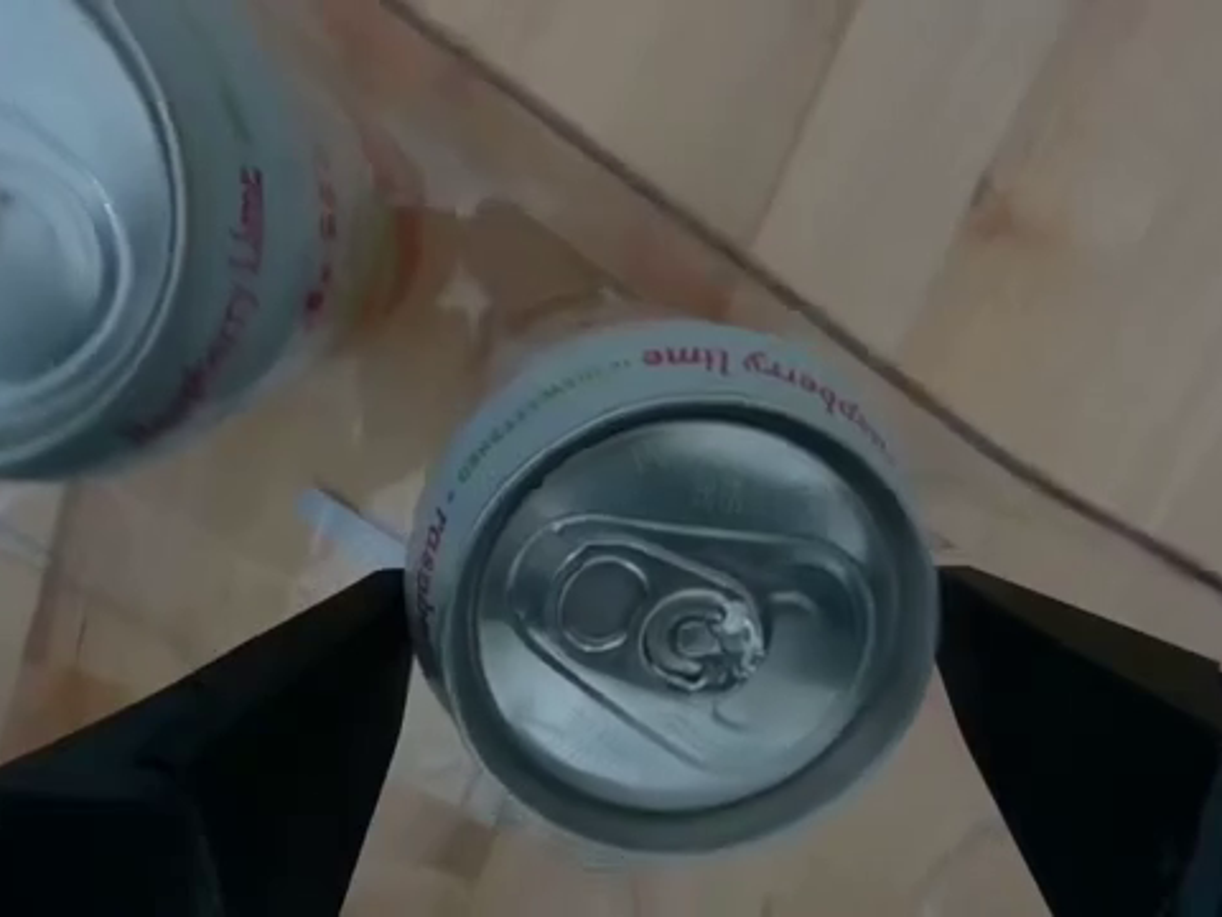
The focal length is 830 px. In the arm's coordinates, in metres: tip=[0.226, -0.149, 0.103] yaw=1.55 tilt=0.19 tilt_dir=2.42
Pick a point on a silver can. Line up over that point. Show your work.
Silver can: pixel (675, 607)
Where the gripper would land: (665, 609)
Error right in the image ≈ -0.002 m
Error up in the image ≈ 0.006 m
Image right, in the arm's axes = (cos(yaw), sin(yaw)) = (cos(1.55), sin(1.55)) = (0.021, 1.000)
Image up, in the arm's axes = (-sin(yaw), cos(yaw)) = (-1.000, 0.021)
Move = error right · image right + error up · image up = -0.002 · (0.021, 1.000) + 0.006 · (-1.000, 0.021) = (-0.006, -0.002) m
Goal = tip + move = (0.226, -0.149) + (-0.006, -0.002) = (0.220, -0.151) m
Distance to move = √((-0.006)² + (-0.002)²) = 0.006 m
Lined up already (within 0.02 m)? 0.006 < 0.02, so yes
